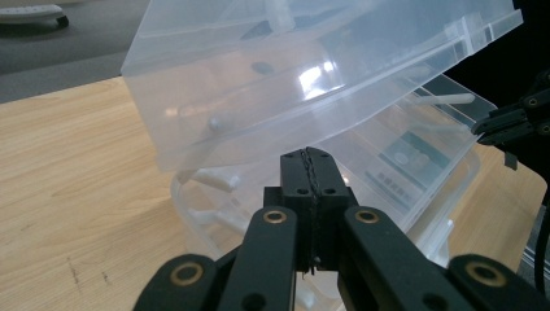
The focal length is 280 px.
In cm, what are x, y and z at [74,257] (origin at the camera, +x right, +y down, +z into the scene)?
(-19.4, 9.8, 26.9)

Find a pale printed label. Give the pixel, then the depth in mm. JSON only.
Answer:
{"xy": [406, 158], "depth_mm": 360}

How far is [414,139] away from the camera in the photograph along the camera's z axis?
36.8cm

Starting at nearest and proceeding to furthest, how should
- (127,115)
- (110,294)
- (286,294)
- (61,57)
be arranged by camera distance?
(286,294) < (110,294) < (127,115) < (61,57)

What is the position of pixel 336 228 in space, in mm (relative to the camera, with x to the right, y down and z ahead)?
(18, 21, 81)

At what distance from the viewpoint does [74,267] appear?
263mm

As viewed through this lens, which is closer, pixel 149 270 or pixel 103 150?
pixel 149 270

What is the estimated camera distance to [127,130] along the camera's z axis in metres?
0.384

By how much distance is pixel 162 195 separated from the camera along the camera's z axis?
0.331 metres

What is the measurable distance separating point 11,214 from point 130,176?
0.372 ft

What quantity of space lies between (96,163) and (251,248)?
0.350 m

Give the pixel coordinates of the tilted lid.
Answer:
(292, 78)

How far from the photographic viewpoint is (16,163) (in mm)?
320

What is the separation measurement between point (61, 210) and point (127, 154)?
0.094 metres

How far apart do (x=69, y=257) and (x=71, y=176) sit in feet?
0.324

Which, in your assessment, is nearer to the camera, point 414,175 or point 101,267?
point 101,267

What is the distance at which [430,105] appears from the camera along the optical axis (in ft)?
1.109

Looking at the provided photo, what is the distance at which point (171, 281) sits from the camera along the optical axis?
54mm

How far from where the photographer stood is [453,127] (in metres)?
0.333
